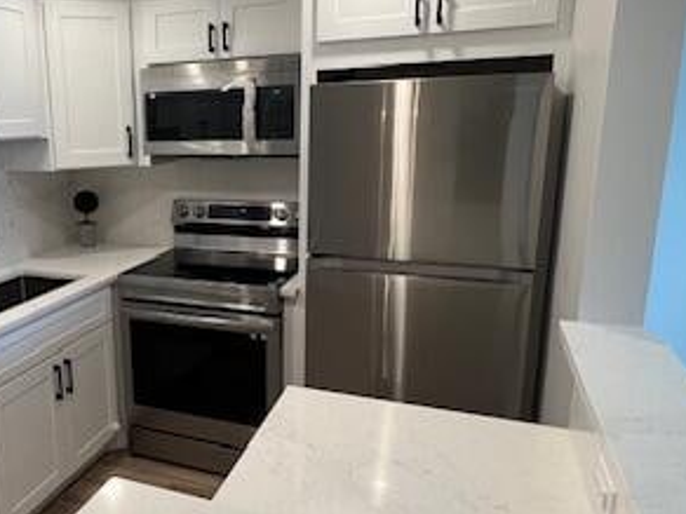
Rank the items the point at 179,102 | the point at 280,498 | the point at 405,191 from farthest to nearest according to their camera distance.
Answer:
1. the point at 179,102
2. the point at 405,191
3. the point at 280,498

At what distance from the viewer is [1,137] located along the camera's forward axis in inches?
89.8

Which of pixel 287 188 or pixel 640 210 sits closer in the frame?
pixel 640 210

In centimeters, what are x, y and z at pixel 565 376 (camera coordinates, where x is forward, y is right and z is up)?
(186, 56, -33)

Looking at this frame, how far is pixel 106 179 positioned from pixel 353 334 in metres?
1.74

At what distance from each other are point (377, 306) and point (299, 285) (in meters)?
0.39

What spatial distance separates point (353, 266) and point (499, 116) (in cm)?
68

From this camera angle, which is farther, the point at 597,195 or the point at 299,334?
the point at 299,334

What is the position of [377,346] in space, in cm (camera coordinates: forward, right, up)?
(233, 9, -33)

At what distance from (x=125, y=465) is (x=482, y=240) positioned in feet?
6.16

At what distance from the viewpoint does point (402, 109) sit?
2154 millimetres

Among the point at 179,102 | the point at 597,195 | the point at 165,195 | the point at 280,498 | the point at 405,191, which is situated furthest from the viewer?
the point at 165,195

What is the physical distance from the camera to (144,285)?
262 cm

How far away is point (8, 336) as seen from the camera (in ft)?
6.54

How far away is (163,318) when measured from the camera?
2628 millimetres

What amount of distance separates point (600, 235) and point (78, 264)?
2.21 metres

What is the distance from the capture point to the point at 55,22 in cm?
252

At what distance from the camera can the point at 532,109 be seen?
2.10 m

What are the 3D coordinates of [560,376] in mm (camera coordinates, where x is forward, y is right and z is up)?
(1953, 575, -343)

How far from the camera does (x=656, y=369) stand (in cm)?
146

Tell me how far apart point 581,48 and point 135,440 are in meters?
2.39

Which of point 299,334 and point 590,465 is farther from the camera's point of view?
point 299,334

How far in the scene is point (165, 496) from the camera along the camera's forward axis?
907mm
